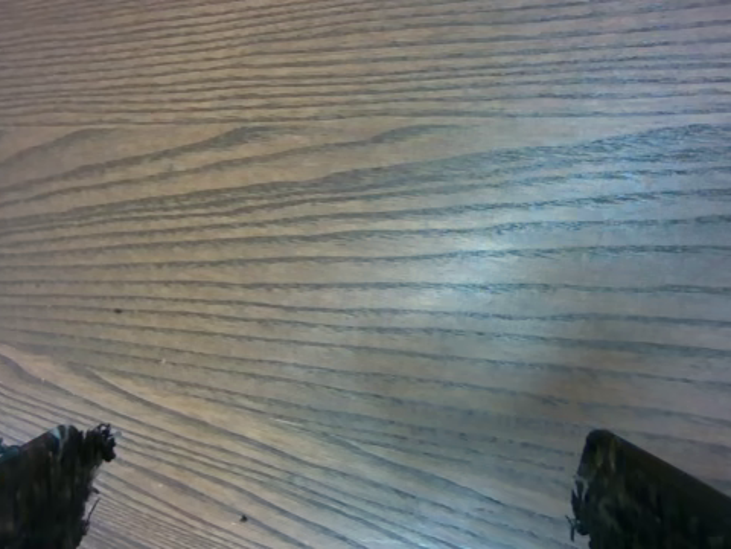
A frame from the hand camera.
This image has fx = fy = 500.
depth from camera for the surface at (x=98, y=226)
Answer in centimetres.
Roughly 23.8 cm
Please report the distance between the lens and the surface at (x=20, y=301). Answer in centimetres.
Roughly 25.8 cm
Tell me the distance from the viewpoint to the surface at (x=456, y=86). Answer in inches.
Roughly 7.0 in
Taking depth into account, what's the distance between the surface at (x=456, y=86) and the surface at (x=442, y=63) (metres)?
Roughly 0.010 m
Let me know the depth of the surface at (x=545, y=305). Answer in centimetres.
Roughly 16.5 cm
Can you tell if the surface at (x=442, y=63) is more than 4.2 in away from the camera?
Yes
